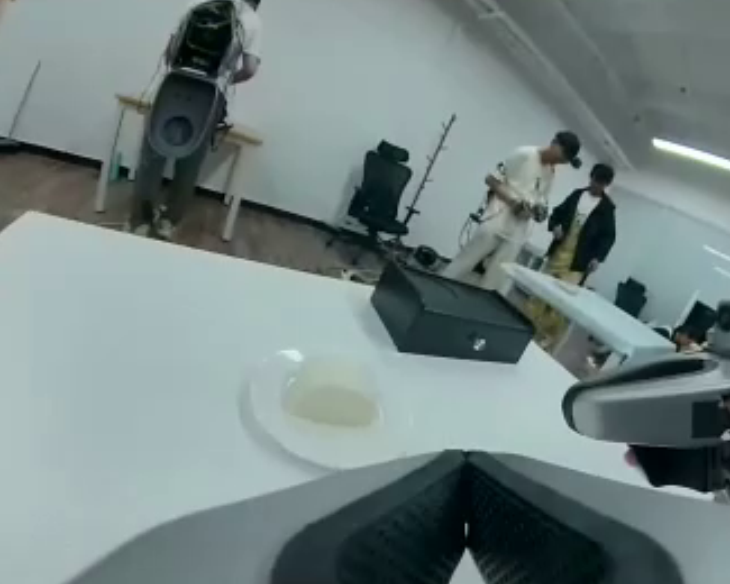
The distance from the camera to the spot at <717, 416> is 9 centimetres.
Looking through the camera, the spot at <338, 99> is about 309 centimetres away.
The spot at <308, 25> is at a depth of 265 centimetres.
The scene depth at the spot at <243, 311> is 39 centimetres.
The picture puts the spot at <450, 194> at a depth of 404 centimetres.
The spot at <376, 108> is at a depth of 325 centimetres.
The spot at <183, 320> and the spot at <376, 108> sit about 347 centimetres from each other.
